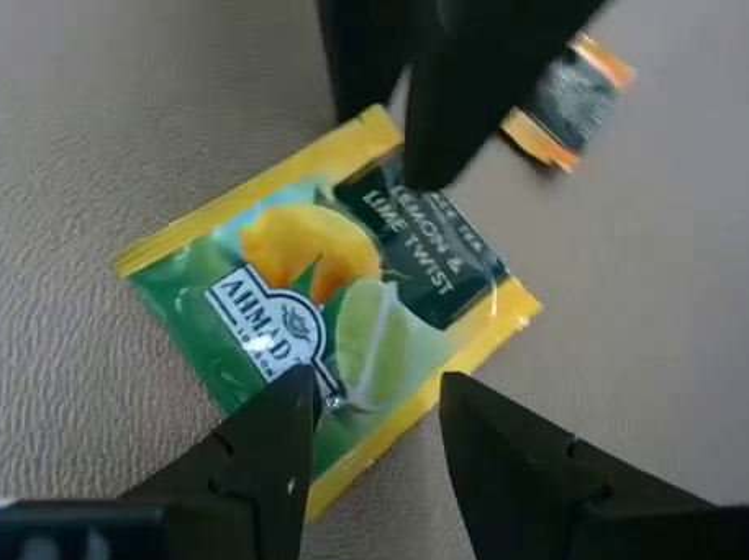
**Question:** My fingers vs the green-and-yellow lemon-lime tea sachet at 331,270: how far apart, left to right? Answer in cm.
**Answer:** 1.0 centimetres left

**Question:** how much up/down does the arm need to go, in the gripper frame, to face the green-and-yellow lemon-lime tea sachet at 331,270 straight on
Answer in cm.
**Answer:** 2.6 centimetres up

